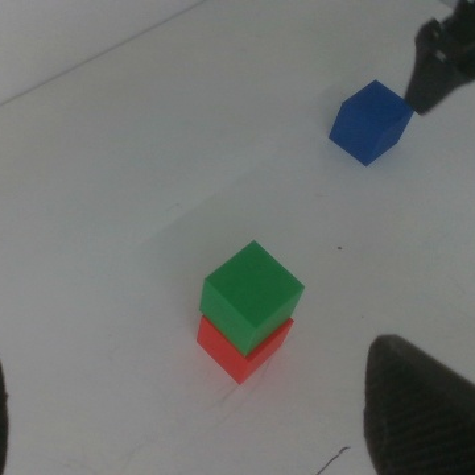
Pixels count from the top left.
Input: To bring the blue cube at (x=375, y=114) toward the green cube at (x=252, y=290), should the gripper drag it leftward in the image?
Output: Yes
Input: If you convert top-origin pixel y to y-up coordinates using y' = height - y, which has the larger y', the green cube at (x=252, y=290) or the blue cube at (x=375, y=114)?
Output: The blue cube
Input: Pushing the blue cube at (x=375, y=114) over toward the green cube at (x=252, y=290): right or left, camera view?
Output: Left
